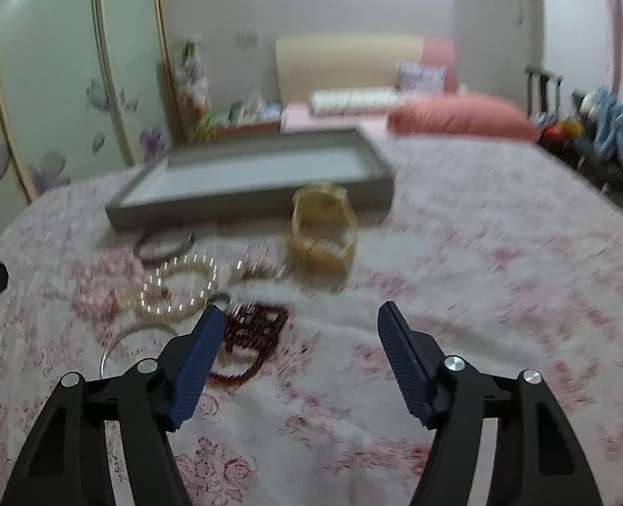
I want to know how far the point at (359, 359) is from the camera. 156 mm
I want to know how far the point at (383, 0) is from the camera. 1518 mm
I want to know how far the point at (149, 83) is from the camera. 1509 mm
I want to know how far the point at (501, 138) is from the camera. 1003 mm
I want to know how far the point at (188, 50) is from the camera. 1574 mm
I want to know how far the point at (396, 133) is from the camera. 1348 mm
